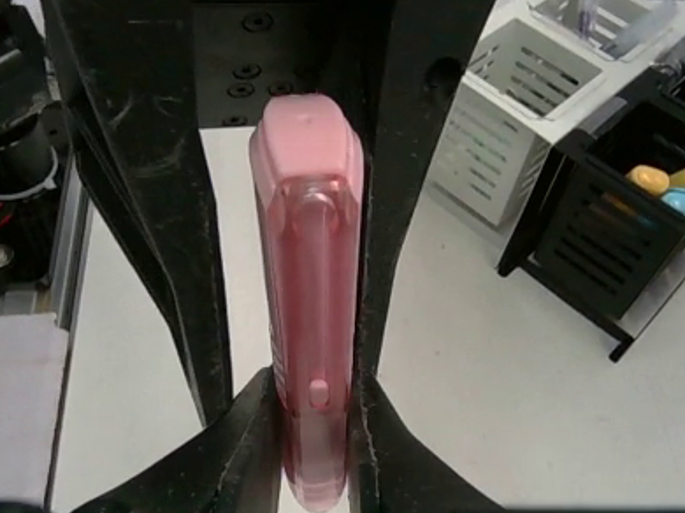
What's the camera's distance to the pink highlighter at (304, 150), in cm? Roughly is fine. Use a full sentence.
The pink highlighter at (304, 150) is at a depth of 8 centimetres.

